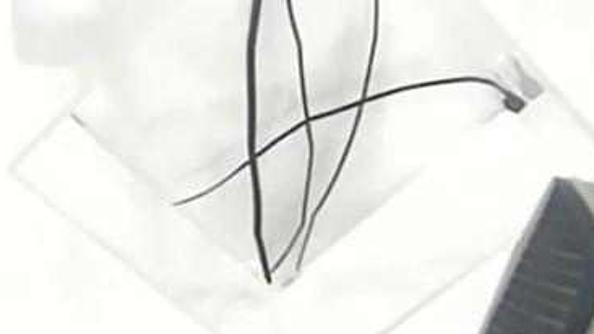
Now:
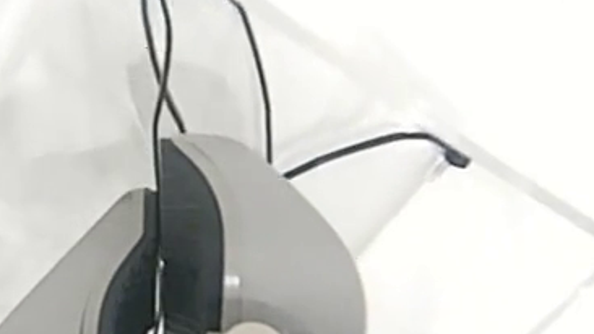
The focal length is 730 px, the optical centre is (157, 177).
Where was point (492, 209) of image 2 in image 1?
[538, 154]
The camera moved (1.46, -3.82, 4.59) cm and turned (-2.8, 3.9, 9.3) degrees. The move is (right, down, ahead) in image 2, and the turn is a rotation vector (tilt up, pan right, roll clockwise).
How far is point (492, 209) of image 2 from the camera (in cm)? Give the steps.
In image 1: (538, 154)
Lens distortion: small
Without the rotation = (538, 154) rotated by (2.8, -3.9, -9.3) degrees = (467, 64)
Disparity in y = 64 − 209 = -145 px
Pixels from centre = 64 − 177 = -113 px
Depth = (focal length × move down − pixels from centre × move ahead) / disparity = (730 × (-3.82) − (-113) × 4.59) / (-145) = (-2788.6 − (-518.67)) / (-145) = -2269.93 / (-145) = 15.7 cm
